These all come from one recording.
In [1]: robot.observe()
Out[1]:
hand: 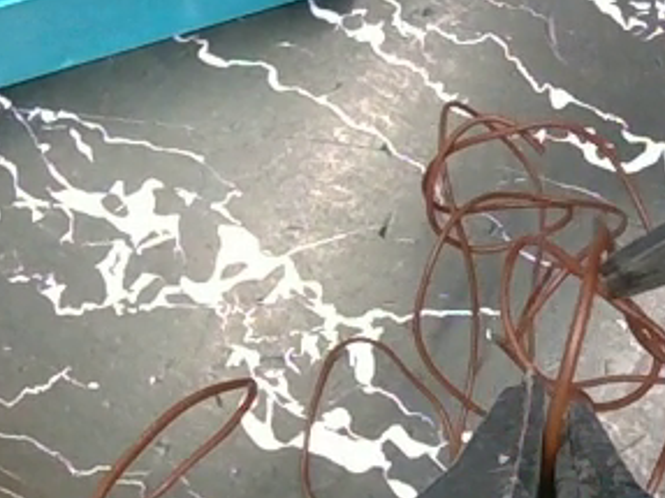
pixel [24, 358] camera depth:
0.343 m
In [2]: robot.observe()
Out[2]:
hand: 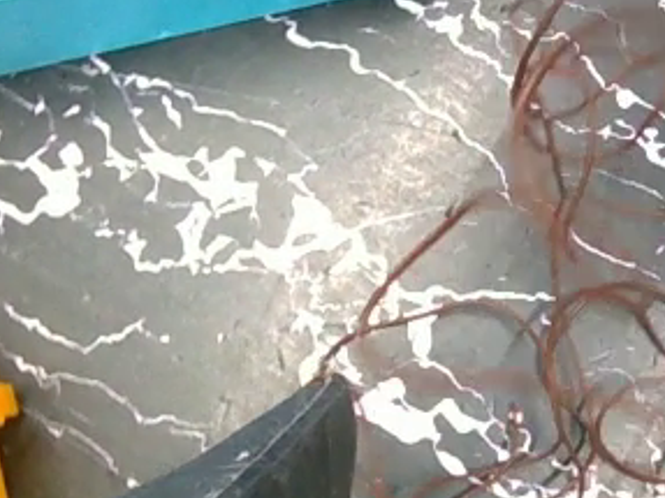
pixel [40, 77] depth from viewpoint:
0.371 m
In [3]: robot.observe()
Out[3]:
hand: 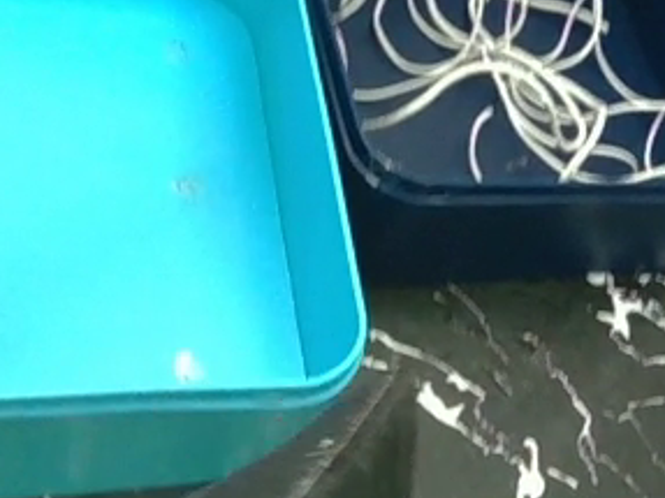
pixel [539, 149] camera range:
0.355 m
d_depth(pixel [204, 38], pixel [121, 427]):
0.124 m
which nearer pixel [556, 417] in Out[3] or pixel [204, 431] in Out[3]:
Pixel [204, 431] in Out[3]
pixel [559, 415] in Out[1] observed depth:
0.121 m
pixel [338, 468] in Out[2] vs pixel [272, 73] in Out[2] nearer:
Pixel [338, 468] in Out[2]
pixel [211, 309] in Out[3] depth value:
0.319 m
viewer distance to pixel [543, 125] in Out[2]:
0.358 m
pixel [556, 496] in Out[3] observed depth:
0.319 m
